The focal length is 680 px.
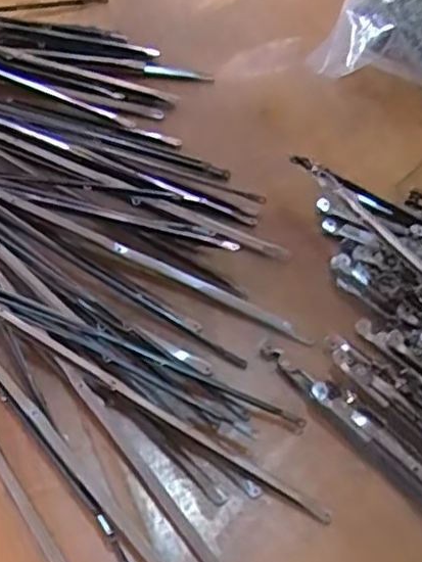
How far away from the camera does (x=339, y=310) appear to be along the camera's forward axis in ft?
1.001

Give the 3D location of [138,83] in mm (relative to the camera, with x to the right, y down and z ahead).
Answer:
(-40, -110, 370)

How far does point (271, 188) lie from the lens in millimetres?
336

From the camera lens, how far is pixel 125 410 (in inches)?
10.37

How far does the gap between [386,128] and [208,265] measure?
0.446ft

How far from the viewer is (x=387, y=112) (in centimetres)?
37.8

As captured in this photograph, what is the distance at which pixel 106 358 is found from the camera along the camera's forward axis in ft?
0.885

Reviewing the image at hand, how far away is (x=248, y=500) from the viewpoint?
256mm

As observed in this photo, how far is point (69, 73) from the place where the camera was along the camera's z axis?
36.0 cm

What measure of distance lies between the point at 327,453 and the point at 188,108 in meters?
0.193

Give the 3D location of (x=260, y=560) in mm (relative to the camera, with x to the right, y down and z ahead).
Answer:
(17, 97, 244)

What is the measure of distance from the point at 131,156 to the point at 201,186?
0.039 metres

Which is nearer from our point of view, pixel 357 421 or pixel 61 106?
pixel 357 421

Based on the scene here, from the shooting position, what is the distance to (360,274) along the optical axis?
0.297 m

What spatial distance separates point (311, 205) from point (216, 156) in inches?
2.14

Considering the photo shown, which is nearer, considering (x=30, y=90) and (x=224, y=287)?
(x=224, y=287)

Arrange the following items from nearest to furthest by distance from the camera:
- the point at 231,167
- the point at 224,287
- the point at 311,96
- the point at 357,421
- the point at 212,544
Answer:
the point at 212,544, the point at 357,421, the point at 224,287, the point at 231,167, the point at 311,96

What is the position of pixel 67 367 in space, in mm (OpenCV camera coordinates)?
(-57, 34, 265)

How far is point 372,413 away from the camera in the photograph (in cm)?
27.1

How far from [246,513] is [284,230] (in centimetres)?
13.3

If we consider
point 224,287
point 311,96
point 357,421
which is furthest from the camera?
point 311,96

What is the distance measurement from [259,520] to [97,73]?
9.60 inches

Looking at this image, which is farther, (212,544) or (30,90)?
(30,90)
